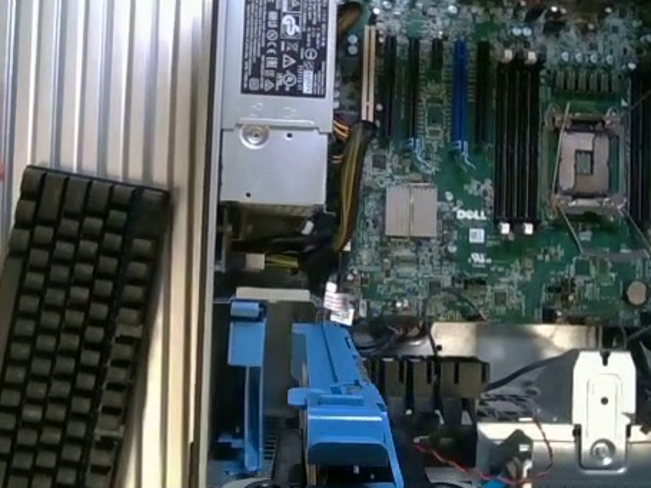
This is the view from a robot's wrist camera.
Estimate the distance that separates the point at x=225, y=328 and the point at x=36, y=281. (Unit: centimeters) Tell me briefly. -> It comes to 20.0 centimeters.
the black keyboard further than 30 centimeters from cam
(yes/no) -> Yes.
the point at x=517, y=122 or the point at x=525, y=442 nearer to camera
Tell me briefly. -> The point at x=525, y=442.
